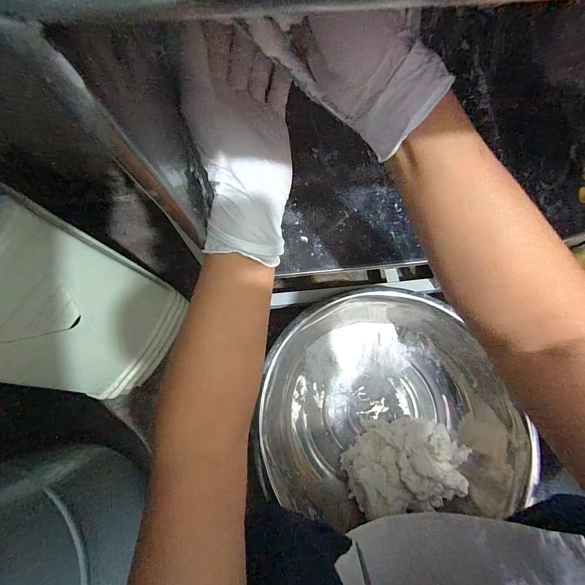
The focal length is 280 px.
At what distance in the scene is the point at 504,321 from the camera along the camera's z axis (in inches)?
7.70

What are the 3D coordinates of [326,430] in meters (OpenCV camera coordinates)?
(0.072, 0.290, 0.597)

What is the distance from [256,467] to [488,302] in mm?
428

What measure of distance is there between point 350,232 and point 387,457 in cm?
41.7

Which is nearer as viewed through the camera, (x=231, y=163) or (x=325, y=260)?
(x=231, y=163)

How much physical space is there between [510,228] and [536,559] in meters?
0.33

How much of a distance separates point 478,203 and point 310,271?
0.21m

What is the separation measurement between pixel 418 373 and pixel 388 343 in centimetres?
9.1

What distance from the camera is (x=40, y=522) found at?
1.014ft

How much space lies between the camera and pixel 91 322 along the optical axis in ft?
1.38

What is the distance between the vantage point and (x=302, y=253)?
0.36 m

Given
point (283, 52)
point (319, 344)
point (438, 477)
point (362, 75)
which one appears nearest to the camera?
point (362, 75)

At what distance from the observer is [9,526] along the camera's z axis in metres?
0.29

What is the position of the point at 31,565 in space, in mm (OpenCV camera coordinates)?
(-255, 267, 277)

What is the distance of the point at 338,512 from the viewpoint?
0.53 metres

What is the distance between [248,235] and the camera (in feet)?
0.66

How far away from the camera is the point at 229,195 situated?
0.20 meters

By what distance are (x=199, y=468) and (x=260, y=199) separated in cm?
19.8

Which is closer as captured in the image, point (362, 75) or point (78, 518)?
point (362, 75)

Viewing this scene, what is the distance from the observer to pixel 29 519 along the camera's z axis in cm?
30.4

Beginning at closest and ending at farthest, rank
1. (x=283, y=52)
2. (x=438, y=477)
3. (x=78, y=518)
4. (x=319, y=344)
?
(x=283, y=52) → (x=78, y=518) → (x=438, y=477) → (x=319, y=344)

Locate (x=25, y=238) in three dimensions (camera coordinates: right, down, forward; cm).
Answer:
(-29.9, -6.0, 31.8)
